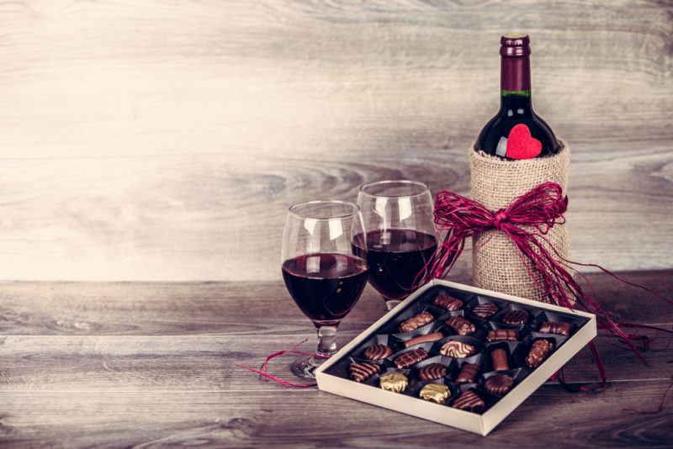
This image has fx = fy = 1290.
The estimated width of the burlap sack is 0.3 feet.
The wine glass at <324, 268> lies at roughly 4.0 feet from the camera.
The span of the wine glass at <324, 268> from edge to edge is 0.3 feet.
